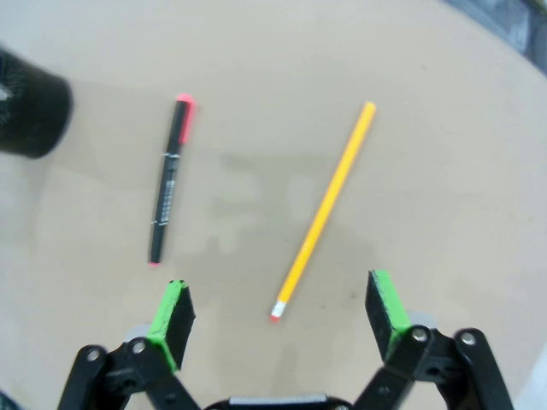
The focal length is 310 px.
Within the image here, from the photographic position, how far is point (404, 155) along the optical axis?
236 millimetres

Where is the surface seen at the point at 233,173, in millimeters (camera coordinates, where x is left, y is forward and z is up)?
(30, 231, 29)

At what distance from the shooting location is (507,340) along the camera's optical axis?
9.93 inches

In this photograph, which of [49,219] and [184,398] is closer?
[184,398]

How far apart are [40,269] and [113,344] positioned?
0.098 m

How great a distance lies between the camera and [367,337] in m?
0.243

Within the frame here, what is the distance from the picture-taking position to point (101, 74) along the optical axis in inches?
8.72

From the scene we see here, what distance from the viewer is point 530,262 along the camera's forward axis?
24.8 centimetres

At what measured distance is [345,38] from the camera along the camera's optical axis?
9.03 inches

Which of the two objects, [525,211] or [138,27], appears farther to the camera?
[525,211]

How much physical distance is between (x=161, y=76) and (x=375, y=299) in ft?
0.737

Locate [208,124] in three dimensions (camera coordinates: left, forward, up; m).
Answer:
(0.051, 0.228, 0.068)

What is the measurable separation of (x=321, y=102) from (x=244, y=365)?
0.224 m

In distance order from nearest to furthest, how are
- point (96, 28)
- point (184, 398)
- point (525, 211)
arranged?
point (184, 398)
point (96, 28)
point (525, 211)

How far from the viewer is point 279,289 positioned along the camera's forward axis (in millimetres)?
237

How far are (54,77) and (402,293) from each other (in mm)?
350

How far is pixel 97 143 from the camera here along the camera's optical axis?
22.5 cm
